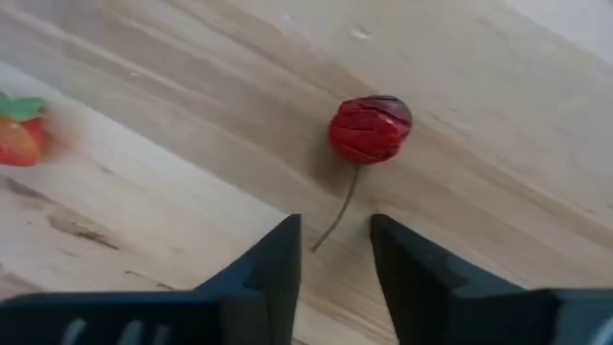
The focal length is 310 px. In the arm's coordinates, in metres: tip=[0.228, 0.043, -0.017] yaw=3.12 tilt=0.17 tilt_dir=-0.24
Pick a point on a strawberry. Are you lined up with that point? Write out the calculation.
Strawberry: at (22, 138)
Where the gripper would land: (341, 226)
Offset right in the picture ~ -0.113 m
Offset up in the picture ~ 0.030 m
Picture right, in the arm's axes = (cos(yaw), sin(yaw)) = (cos(3.12), sin(3.12)) = (-1.000, 0.022)
Picture up, in the arm's axes = (-sin(yaw), cos(yaw)) = (-0.022, -1.000)
Move = offset right * picture right + offset up * picture up = -0.113 * (-1.000, 0.022) + 0.030 * (-0.022, -1.000) = (0.112, -0.032) m
New position = tip + move = (0.228, 0.043) + (0.112, -0.032) = (0.340, 0.011) m
Length of the move = sqrt(0.112**2 + (-0.032)**2) = 0.116 m
Lined up (within 0.02 m)? 0.116 >= 0.02, so no
